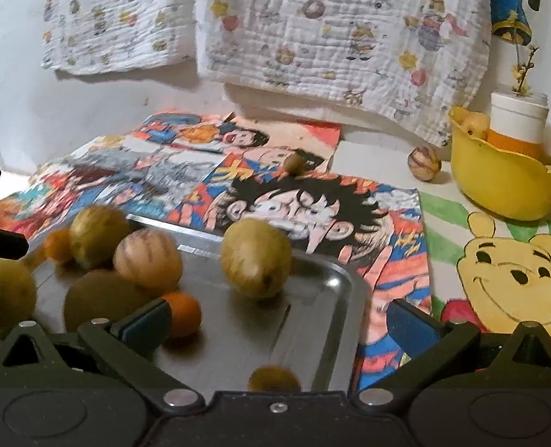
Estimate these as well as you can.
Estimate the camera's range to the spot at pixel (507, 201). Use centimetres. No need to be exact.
34 centimetres.
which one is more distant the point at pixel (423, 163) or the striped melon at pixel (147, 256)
The point at pixel (423, 163).
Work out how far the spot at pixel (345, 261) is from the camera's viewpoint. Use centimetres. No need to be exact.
29 centimetres.
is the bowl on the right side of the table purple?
No, the bowl on the right is yellow.
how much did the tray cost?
Can't tell from the photo.
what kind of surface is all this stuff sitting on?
A table covered with colorful, cartoon-like printed cloth.
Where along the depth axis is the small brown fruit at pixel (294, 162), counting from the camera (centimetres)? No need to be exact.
42 centimetres.
